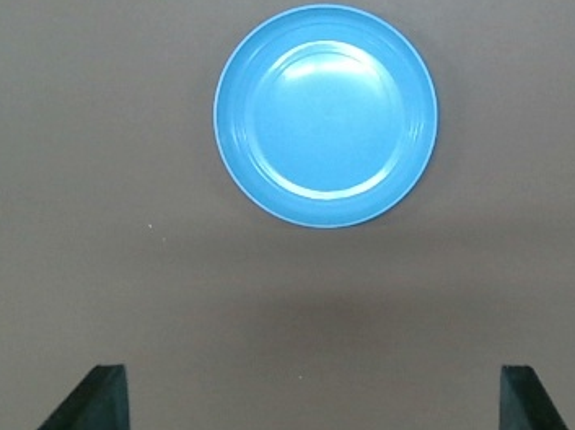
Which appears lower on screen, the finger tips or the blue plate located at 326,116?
The finger tips
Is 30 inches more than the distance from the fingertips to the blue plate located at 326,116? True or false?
True
